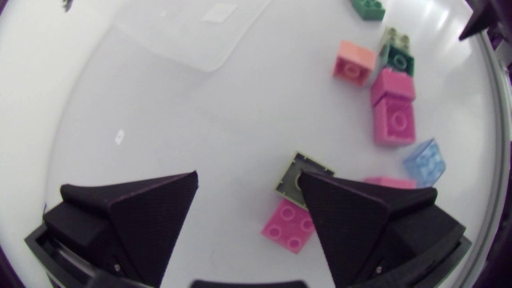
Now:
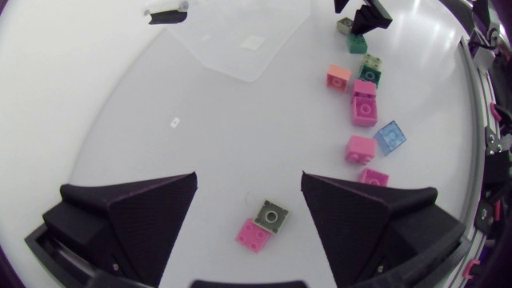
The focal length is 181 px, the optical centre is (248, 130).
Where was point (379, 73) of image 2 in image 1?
[412, 59]
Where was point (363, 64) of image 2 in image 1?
[388, 43]
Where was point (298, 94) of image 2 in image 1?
[288, 90]
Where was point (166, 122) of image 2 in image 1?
[112, 136]
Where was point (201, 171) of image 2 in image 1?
hidden
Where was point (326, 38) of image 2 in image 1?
[326, 3]
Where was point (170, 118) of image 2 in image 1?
[115, 130]
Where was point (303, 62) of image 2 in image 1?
[294, 35]
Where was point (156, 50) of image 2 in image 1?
[111, 38]
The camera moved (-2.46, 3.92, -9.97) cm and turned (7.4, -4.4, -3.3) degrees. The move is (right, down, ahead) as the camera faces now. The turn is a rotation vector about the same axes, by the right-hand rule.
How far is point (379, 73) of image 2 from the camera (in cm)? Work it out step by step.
Match in image 1: (412, 59)
Lens distortion: too large to triangulate
Estimated depth ~ 20.3 cm
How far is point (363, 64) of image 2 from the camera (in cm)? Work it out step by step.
Match in image 1: (388, 43)
Lens distortion: too large to triangulate
Estimated depth ~ 21.5 cm
